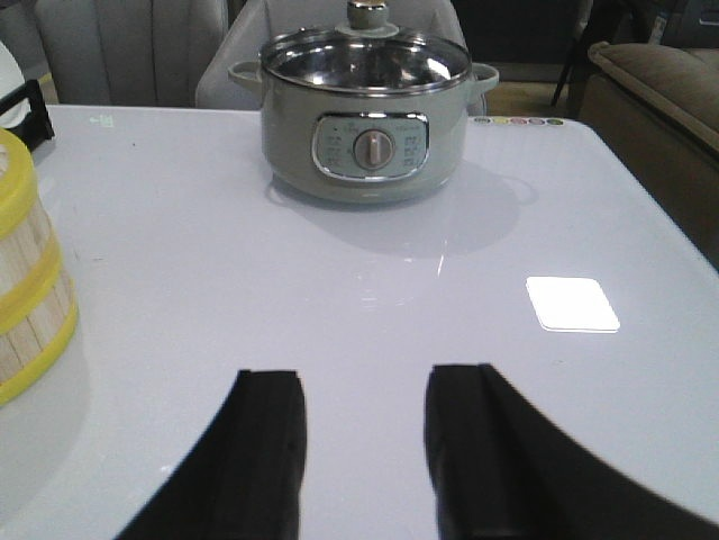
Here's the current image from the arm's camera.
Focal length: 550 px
### What's the distance to the point at x=93, y=66 from the camera position?
A: 146 mm B: 312 mm C: 666 mm D: 1421 mm
D

### What's the distance to the point at x=218, y=405 from the camera position?
A: 768 mm B: 398 mm C: 207 mm D: 1482 mm
B

### What's the distance to the point at x=118, y=477 from the camera position?
A: 350 mm B: 169 mm C: 82 mm
A

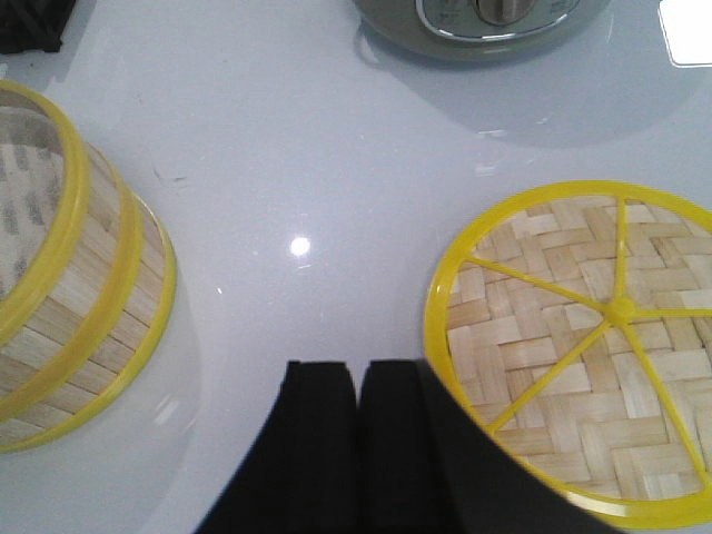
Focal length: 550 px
### What's the distance to the point at x=259, y=273 from the camera position?
A: 647 mm B: 1028 mm C: 407 mm
C

### What's the distance to the point at x=250, y=138 from the camera position?
A: 469 mm B: 64 mm C: 125 mm D: 242 mm
A

### What's the distance to the point at x=630, y=308 from the camera position?
A: 200 mm B: 313 mm
B

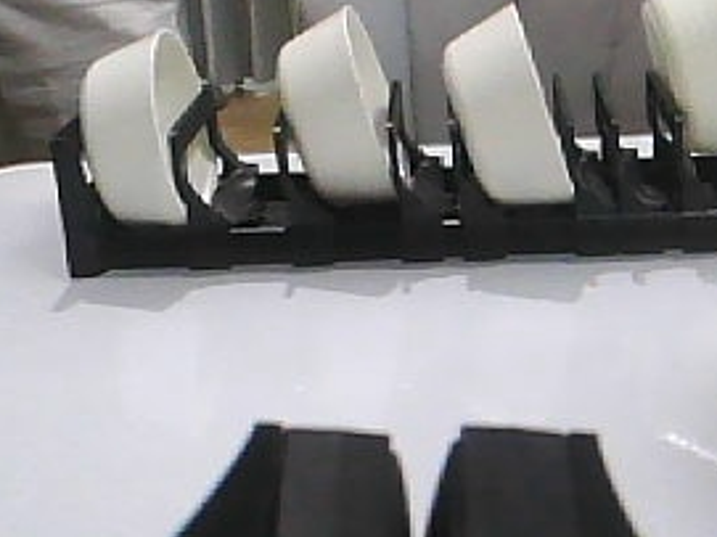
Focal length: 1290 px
### What's the distance to the point at x=686, y=376 from the camera position?
A: 567 mm B: 914 mm
A

### What's the distance to the point at x=419, y=424 from the camera position?
A: 258 mm B: 544 mm
B

### What's the distance to the point at x=472, y=46 from the camera position?
A: 391 mm B: 699 mm
B

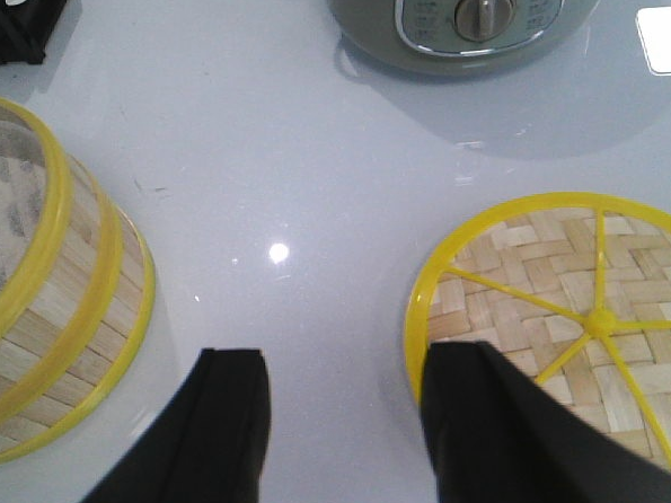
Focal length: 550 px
### What's the distance to the point at x=88, y=151 from the camera position?
A: 180 mm B: 494 mm C: 298 mm
B

### What's the distance to the point at x=205, y=235 from the camera position?
A: 293 mm B: 196 mm C: 436 mm D: 132 mm
C

### What's the distance to the point at x=220, y=8 from the camera position?
A: 568 mm B: 959 mm C: 336 mm D: 199 mm
A

